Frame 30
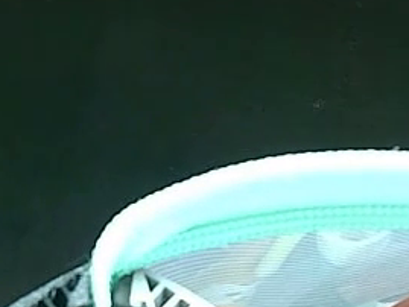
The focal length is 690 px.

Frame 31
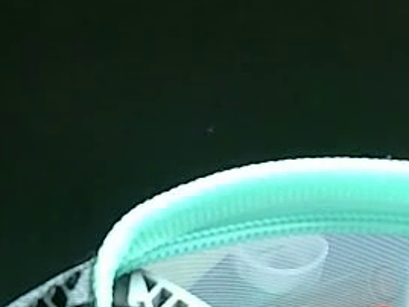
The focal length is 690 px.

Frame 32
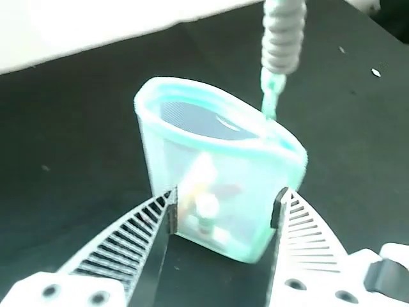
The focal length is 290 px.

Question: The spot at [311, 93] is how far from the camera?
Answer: 46.7 centimetres

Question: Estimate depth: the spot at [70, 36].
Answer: 44.1 centimetres

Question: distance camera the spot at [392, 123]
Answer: 47.0 centimetres

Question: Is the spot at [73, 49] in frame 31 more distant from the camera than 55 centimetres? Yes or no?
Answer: no

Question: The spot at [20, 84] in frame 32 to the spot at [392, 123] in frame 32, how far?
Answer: 56.3 centimetres

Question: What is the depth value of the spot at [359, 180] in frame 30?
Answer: 14.4 centimetres

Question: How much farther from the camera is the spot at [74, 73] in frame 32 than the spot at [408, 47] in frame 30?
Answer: 9.9 centimetres

